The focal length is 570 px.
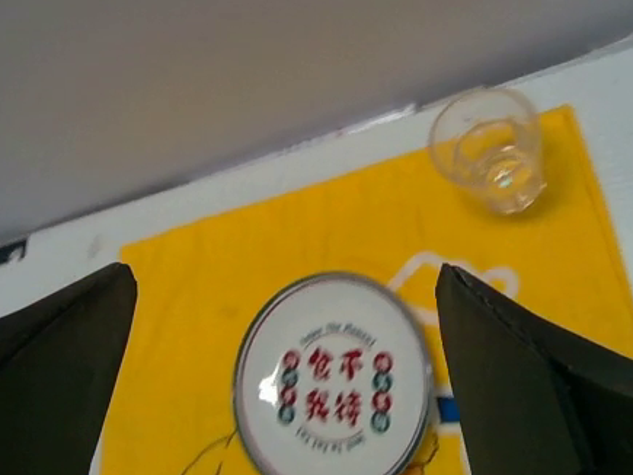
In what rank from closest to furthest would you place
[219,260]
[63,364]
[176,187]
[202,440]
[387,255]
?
[63,364], [387,255], [202,440], [219,260], [176,187]

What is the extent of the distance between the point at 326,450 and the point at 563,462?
1.503ft

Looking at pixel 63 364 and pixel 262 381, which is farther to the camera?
pixel 262 381

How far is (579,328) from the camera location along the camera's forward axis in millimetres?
440

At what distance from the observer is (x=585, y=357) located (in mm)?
89

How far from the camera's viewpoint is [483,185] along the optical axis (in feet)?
1.529

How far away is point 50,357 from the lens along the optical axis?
101 mm

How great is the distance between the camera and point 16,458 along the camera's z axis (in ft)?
0.296

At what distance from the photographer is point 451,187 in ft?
1.731

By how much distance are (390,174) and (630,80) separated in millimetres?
223

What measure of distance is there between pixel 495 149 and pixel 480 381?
394mm

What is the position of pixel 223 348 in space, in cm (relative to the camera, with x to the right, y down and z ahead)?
(-9.7, 11.6, 60.0)

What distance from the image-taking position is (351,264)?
0.554 m

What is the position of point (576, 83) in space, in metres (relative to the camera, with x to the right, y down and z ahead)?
(0.231, -0.137, 0.501)

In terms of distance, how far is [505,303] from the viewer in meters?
0.115

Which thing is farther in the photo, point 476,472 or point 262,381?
point 262,381

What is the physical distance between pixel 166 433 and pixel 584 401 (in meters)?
0.594

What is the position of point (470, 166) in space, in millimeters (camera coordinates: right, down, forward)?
(126, -58, 466)

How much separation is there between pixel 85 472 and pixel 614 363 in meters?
0.103

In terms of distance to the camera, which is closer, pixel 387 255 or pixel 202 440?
pixel 387 255

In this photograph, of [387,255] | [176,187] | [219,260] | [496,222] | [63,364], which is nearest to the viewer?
[63,364]

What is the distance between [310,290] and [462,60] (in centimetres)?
26.1

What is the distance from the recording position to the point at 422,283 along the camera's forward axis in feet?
1.676
